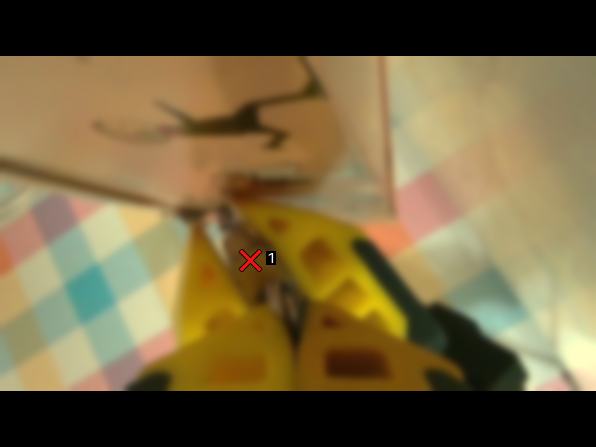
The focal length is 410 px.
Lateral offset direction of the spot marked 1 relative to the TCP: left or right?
left
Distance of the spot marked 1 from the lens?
approximately 4 in
